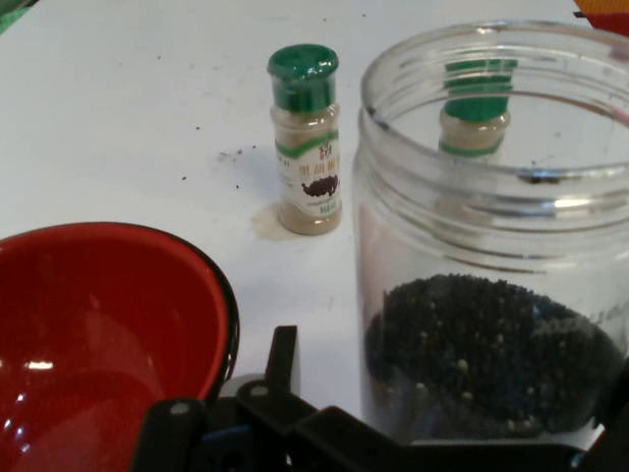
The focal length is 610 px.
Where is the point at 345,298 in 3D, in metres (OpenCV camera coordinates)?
(0.016, 0.033, 0.322)

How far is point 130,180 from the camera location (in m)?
0.424

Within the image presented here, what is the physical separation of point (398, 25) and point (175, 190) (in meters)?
0.306

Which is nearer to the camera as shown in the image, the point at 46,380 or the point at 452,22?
the point at 46,380

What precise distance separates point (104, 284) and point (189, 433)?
18.9 cm

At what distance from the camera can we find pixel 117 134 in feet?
1.550

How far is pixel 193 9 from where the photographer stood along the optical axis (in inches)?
26.31

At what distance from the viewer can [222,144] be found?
450 millimetres

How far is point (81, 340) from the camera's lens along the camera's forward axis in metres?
0.292

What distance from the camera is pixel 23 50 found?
0.612 meters

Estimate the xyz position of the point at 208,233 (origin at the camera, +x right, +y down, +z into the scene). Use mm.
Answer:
(-64, -2, 373)

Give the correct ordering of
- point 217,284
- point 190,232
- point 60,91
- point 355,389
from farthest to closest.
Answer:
1. point 60,91
2. point 190,232
3. point 355,389
4. point 217,284

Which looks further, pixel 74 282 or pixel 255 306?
pixel 255 306

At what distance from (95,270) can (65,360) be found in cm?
4.6

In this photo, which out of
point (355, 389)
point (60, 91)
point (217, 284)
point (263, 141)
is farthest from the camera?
point (60, 91)

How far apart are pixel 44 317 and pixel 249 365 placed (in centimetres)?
9.8

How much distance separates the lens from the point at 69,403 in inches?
11.09

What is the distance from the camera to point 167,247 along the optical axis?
0.273 m

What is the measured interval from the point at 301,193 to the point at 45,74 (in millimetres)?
345

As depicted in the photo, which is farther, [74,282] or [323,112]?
[323,112]

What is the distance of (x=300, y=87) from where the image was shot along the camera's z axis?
0.306m

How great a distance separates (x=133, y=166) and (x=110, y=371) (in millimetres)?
187

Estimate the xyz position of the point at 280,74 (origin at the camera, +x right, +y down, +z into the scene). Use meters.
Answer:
(-0.017, -0.080, 0.306)
